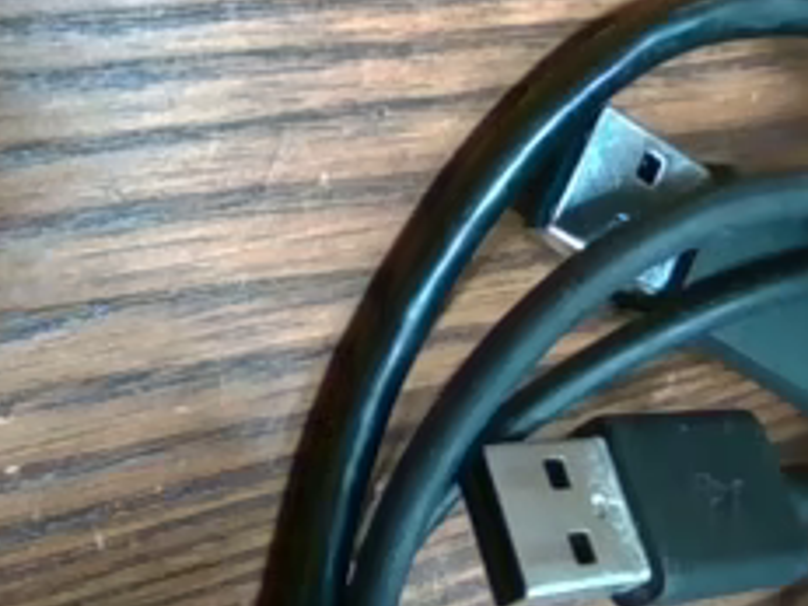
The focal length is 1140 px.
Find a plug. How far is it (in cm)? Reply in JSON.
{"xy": [638, 513], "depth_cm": 9.1}
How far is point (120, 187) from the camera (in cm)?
7.9
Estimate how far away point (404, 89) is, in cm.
8.7
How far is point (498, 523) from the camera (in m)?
0.088
